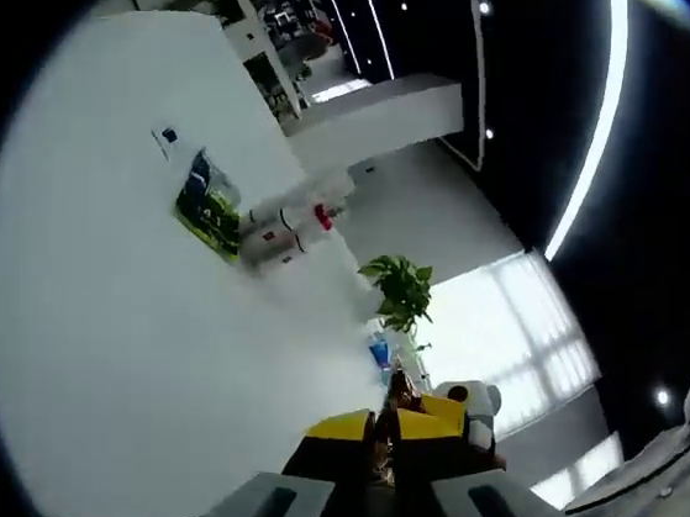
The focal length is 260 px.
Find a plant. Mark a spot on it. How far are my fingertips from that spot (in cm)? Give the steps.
Where the fingertips would meet: pixel (374, 391), depth ≈ 12.4 cm
Plant: pixel (405, 284), depth ≈ 114.5 cm
Forward = object depth - fingertip depth = 114.5 - 12.4 = 102.1 cm
Right of the fingertips ≈ 11.7 cm
Down from the fingertips ≈ -8.1 cm
Straight-line distance = √(forward² + right² + down²) = √(102.1² + 11.7² + (-8.1)²) = 103.1 cm
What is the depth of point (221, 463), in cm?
15.2
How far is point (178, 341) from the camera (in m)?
0.171
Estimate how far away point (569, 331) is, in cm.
217.8
